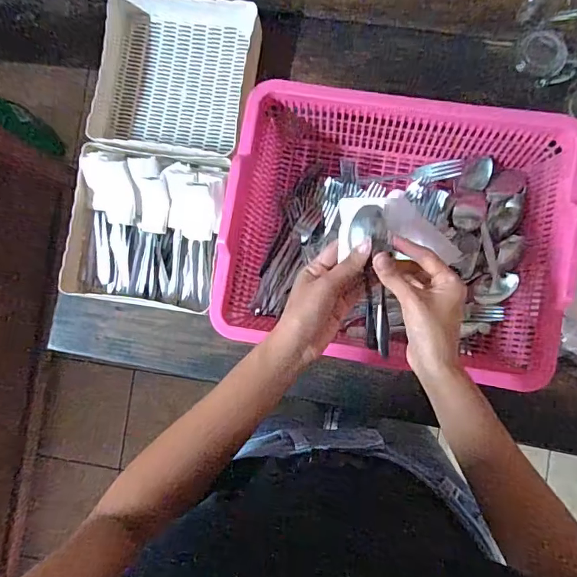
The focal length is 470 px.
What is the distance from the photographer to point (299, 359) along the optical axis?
0.415 m

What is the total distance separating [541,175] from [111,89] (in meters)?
0.597

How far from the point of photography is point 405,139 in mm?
631

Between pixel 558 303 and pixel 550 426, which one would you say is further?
pixel 550 426

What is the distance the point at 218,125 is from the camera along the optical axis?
0.690m

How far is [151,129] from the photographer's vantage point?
0.700m

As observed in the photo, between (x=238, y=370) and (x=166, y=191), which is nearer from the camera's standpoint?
(x=238, y=370)

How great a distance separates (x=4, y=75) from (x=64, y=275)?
128.2cm

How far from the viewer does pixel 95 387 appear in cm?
135.2

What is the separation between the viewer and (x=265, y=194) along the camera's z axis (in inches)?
24.61

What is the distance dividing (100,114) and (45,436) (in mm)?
983

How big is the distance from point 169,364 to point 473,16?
2.135 ft

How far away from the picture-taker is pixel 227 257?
21.42 inches

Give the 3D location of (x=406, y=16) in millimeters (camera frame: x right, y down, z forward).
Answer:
(167, -384, 679)

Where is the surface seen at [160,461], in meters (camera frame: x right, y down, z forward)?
(-0.108, 0.146, 0.387)

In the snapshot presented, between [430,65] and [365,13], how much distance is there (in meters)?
0.123

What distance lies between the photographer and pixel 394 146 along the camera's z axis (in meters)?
0.637

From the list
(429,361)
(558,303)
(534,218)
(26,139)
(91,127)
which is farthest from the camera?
(26,139)

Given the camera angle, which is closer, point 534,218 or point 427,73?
point 534,218

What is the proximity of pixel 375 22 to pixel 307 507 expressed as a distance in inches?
25.53

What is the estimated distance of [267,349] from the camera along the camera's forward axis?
408 millimetres

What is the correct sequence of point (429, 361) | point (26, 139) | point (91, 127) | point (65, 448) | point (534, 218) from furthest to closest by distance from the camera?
1. point (26, 139)
2. point (65, 448)
3. point (91, 127)
4. point (534, 218)
5. point (429, 361)

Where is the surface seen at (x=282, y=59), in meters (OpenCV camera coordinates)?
(-0.010, -0.328, 0.686)
